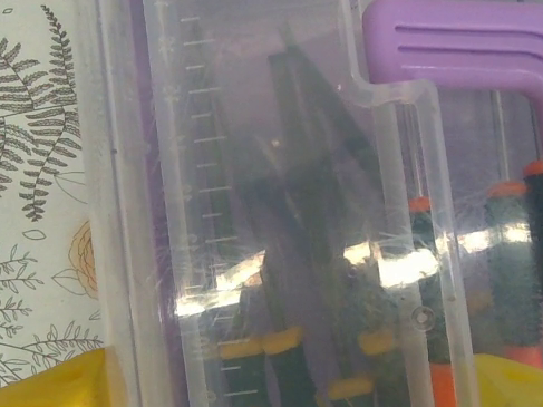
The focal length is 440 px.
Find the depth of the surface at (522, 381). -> around 7 cm
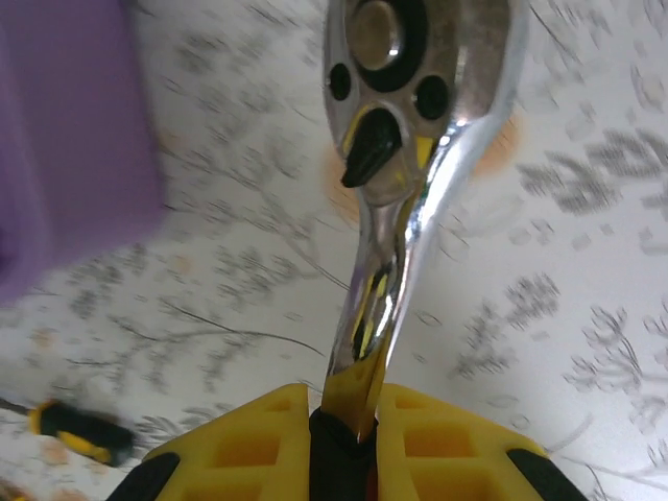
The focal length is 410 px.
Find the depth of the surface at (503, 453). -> around 6 cm
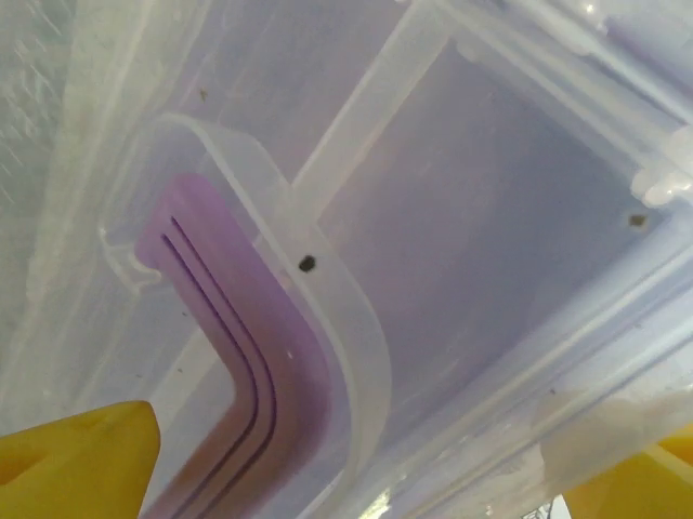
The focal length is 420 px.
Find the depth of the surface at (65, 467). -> around 7 cm
